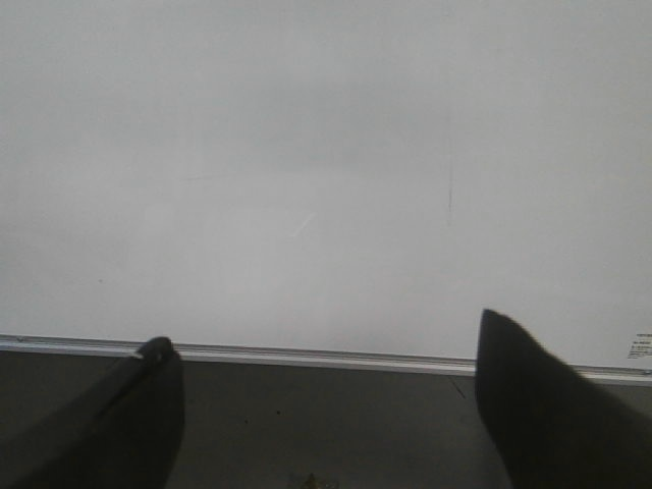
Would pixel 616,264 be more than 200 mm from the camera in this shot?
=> yes
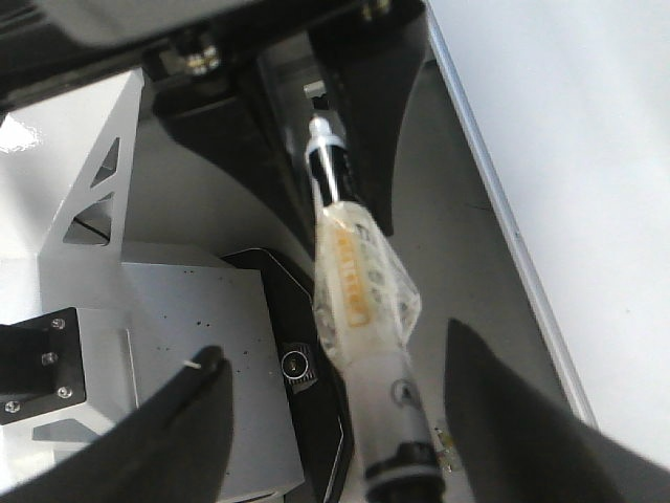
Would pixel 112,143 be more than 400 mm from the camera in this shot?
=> yes
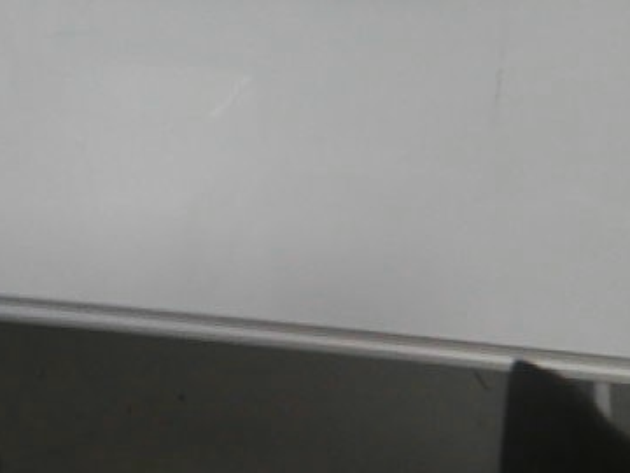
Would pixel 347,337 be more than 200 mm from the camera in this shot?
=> yes
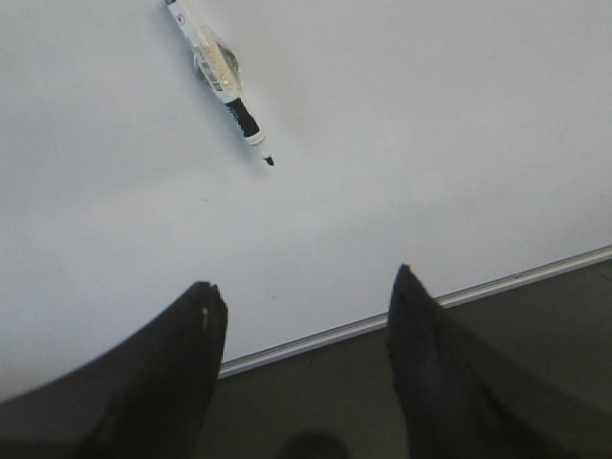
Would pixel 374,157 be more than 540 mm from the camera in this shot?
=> no
